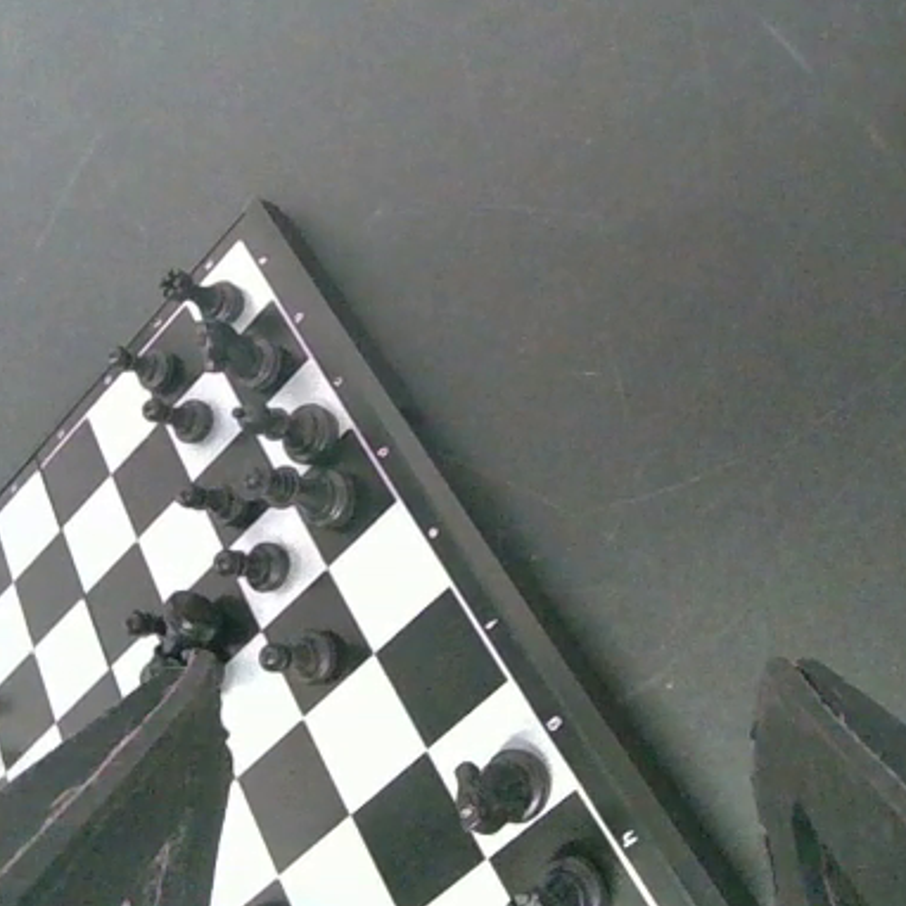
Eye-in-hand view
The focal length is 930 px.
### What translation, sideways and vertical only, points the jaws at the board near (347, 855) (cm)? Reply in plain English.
The offset is 3.7cm left and 15.6cm down.

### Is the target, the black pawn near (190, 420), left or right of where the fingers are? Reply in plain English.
Hmm, left.

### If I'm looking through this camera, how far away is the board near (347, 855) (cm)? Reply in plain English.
Depth: 25.7cm.

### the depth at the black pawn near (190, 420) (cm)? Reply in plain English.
Its depth is about 32.4cm.

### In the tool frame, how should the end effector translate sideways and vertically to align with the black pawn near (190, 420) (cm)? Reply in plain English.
Go 10.1cm left and 7.8cm down.

